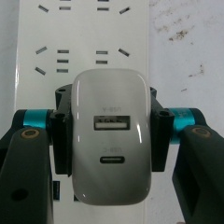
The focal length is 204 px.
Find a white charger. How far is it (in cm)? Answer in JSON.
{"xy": [110, 140], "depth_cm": 8.4}
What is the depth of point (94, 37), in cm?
13.1
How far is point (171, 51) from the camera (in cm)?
16.1
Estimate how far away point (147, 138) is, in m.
0.085
